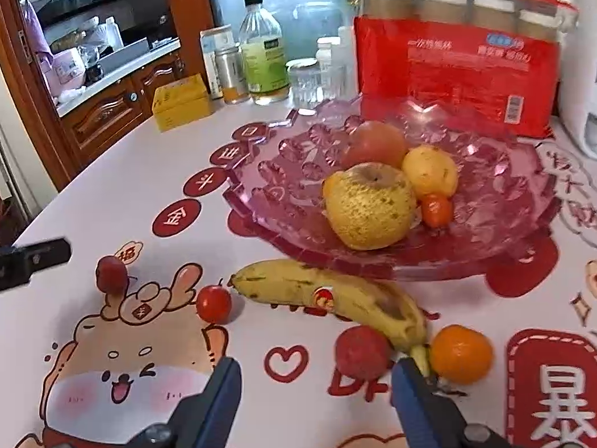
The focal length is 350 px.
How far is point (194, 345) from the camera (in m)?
0.243
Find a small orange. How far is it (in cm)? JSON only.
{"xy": [461, 354], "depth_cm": 18.2}
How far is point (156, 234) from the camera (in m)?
0.338
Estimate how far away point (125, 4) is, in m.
1.427
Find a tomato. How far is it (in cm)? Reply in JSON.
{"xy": [215, 303], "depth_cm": 24.2}
